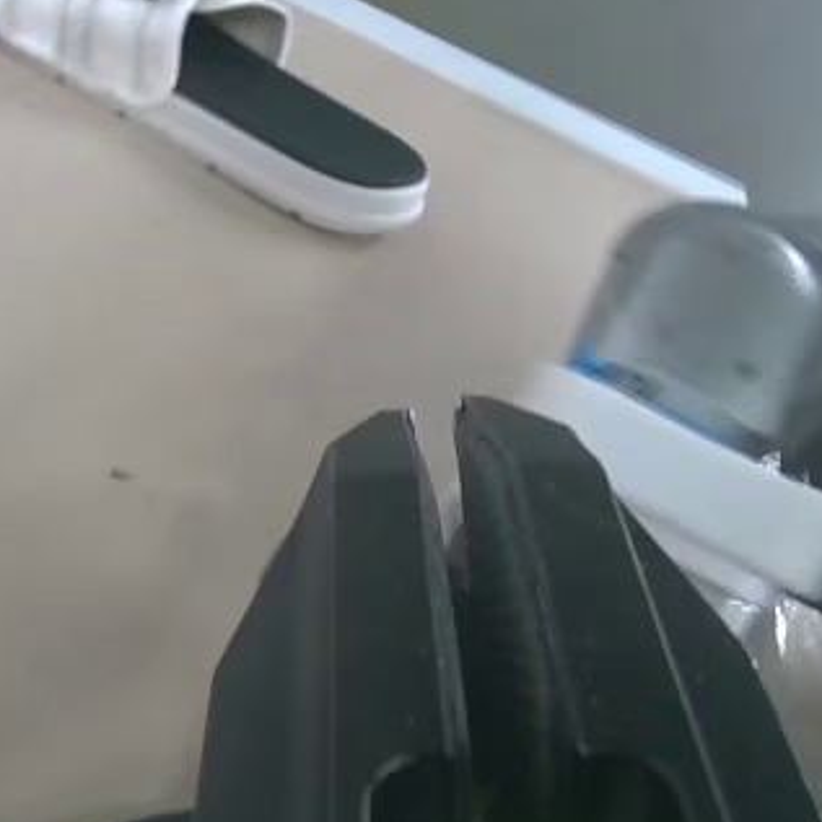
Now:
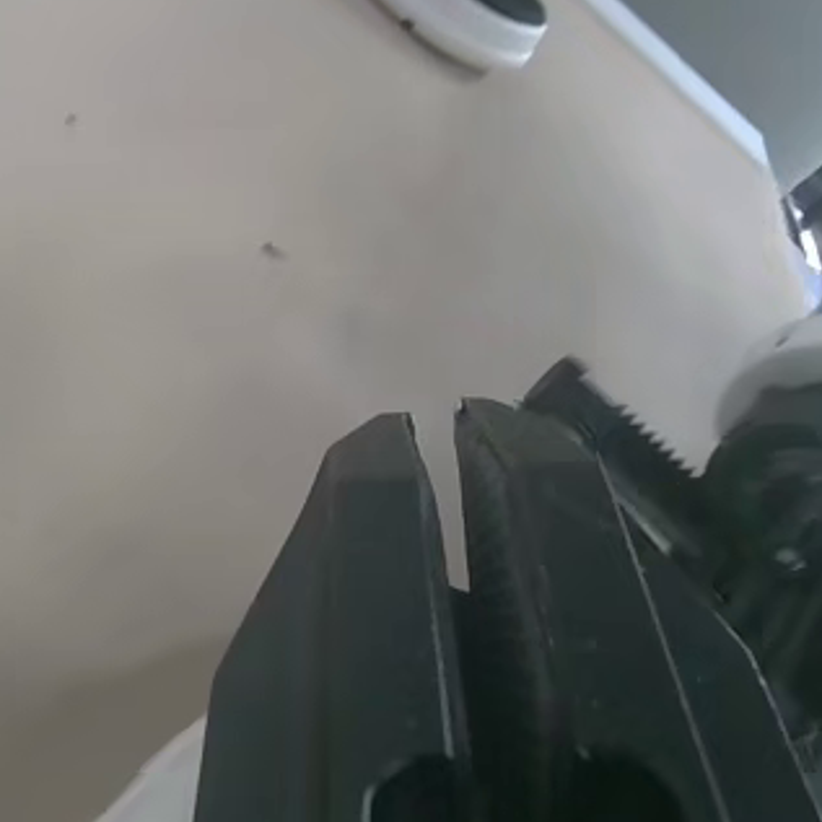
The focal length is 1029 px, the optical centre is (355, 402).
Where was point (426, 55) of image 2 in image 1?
[323, 234]
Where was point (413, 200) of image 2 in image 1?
[299, 381]
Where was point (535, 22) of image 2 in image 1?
[416, 181]
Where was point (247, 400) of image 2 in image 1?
[108, 616]
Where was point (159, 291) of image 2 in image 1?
[28, 539]
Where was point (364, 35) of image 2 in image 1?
[256, 235]
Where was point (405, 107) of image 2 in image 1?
[297, 292]
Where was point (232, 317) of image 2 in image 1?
[99, 543]
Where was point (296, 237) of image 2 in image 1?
[170, 451]
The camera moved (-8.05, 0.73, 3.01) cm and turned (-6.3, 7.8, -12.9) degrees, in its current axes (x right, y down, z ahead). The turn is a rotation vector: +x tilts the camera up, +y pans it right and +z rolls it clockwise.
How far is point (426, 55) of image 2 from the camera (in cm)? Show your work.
Match in image 1: (323, 234)
Lens distortion: small
With the camera's turn undone = (323, 234) rotated by (6.3, -7.8, 12.9) degrees = (233, 94)
Parallax in x = 233 - 426 = -193 px
Pixels from centre = 233 - 355 = -122 px
Depth = (focal length * move right - pixels from centre * move ahead) / parallax = (1029 * (-8.05) - (-122) * 3.01) / (-193) = (-8283.45 - (-367.22)) / (-193) = -7916.23 / (-193) = 41.0 cm
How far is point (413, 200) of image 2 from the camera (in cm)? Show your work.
Match in image 1: (299, 381)
Lens distortion: small
With the camera's turn undone = (299, 381) rotated by (6.3, -7.8, 12.9) degrees = (176, 238)
Parallax in x = 176 - 413 = -237 px
Pixels from centre = 176 - 355 = -179 px
Depth = (focal length * move right - pixels from centre * move ahead) / parallax = (1029 * (-8.05) - (-179) * 3.01) / (-237) = (-8283.45 - (-538.79)) / (-237) = -7744.66 / (-237) = 32.7 cm
